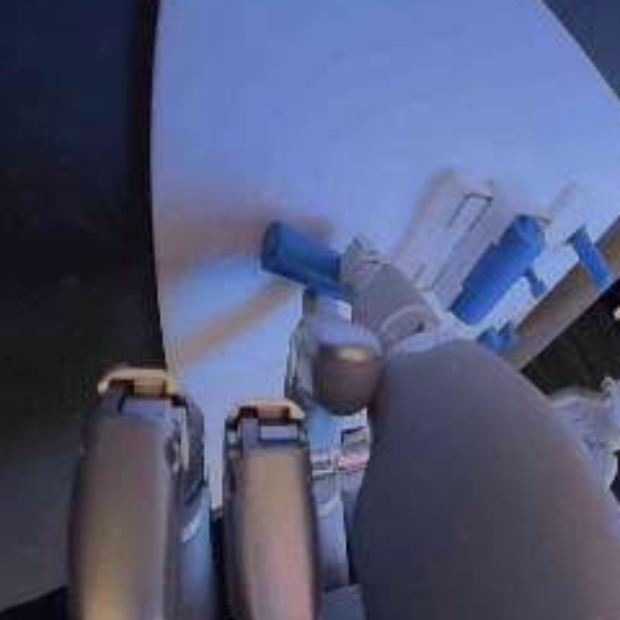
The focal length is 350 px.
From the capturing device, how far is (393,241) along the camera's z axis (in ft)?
0.52

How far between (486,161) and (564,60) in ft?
0.17

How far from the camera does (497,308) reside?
273 millimetres

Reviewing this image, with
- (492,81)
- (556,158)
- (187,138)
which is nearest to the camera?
(187,138)

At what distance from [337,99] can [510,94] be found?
0.07 meters

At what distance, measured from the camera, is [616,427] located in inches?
10.81

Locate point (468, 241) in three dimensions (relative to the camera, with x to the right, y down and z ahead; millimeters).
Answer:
(76, -29, 158)

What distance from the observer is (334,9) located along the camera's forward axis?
0.08 metres

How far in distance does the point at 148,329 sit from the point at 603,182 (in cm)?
29.3

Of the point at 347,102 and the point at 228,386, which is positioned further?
the point at 228,386

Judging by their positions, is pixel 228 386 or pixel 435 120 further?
pixel 228 386

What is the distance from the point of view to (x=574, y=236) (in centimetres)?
22.1

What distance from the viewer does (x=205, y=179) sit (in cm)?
9.9

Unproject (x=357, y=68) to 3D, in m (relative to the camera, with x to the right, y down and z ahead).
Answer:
(0.011, -0.056, 0.093)

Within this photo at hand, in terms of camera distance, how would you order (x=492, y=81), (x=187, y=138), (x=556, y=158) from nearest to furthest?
(x=187, y=138) → (x=492, y=81) → (x=556, y=158)

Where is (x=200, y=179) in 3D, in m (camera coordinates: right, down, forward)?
(-0.032, -0.030, 0.098)

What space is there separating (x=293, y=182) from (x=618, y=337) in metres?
2.42

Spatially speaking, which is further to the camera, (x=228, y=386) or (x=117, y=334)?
(x=228, y=386)

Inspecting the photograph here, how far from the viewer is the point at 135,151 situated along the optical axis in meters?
0.09

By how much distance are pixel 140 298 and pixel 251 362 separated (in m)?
0.07

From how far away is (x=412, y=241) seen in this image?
16.2 centimetres

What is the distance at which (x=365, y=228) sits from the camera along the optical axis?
0.14 metres

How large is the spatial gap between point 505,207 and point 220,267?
0.12 m
